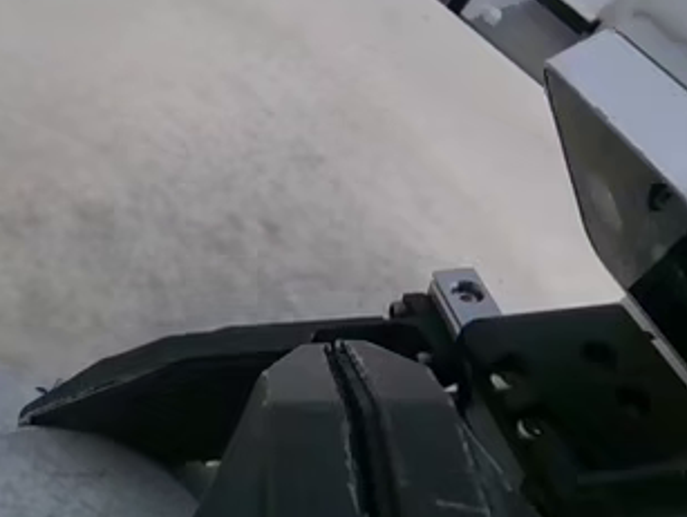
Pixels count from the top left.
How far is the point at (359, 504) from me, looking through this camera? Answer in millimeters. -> Approx. 63 mm.
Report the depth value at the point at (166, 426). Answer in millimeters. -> Approx. 140 mm.
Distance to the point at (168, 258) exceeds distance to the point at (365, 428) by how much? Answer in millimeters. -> Approx. 133 mm.
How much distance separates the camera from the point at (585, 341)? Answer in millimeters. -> Approx. 132 mm.
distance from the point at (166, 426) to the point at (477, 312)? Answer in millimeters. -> Approx. 53 mm.
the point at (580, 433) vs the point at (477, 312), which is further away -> The point at (477, 312).
